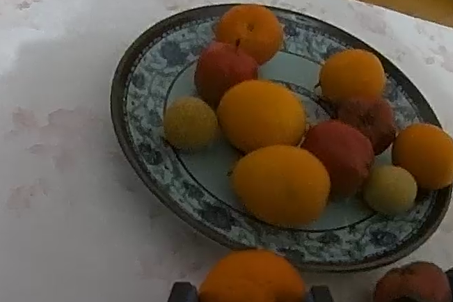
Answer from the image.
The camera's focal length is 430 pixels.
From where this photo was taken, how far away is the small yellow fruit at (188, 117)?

17.4 centimeters

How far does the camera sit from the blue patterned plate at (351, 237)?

17.8 centimeters

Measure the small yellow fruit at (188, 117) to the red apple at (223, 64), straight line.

3.5 centimeters

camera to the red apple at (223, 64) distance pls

19.1 centimeters

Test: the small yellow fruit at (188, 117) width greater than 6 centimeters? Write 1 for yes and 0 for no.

0

